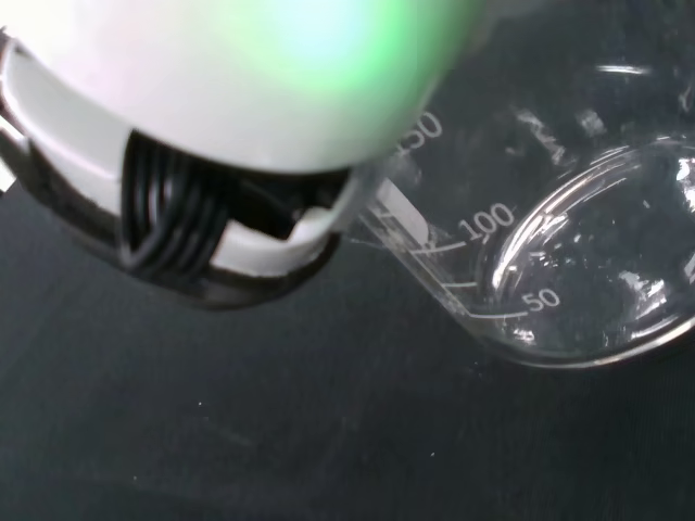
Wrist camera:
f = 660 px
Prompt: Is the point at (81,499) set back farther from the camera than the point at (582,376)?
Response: yes

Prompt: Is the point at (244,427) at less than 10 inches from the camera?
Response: yes

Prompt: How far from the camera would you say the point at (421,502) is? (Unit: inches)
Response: 6.4 inches

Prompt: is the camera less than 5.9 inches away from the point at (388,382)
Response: no

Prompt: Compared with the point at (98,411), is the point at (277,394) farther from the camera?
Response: no

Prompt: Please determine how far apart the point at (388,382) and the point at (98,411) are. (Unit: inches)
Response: 5.7 inches

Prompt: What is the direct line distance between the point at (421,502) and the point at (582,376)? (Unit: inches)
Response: 1.9 inches

